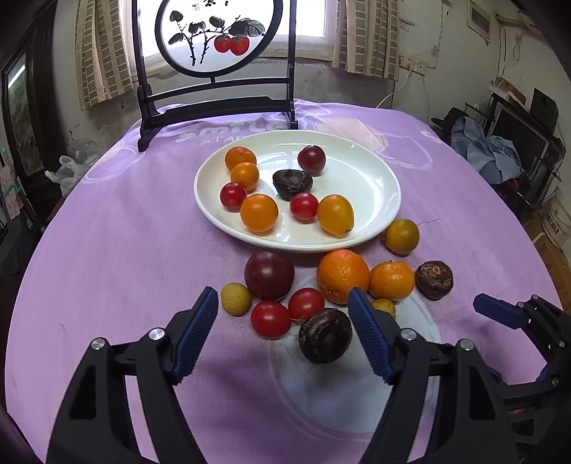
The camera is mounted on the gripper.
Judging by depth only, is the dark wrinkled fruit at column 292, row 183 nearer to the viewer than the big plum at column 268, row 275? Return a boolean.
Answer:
false
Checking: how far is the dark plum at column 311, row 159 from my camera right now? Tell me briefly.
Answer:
27.6 centimeters.
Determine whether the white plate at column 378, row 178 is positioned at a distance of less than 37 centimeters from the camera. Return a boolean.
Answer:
true
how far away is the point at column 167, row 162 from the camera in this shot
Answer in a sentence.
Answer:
The camera is 32.4 centimeters from the point at column 167, row 162.
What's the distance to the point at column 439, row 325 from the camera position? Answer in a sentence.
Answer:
I'd say 15.8 centimeters.
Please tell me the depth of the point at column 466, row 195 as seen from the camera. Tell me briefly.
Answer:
Around 29.6 centimeters.
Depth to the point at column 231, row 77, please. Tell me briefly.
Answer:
Estimated at 84.2 centimeters.
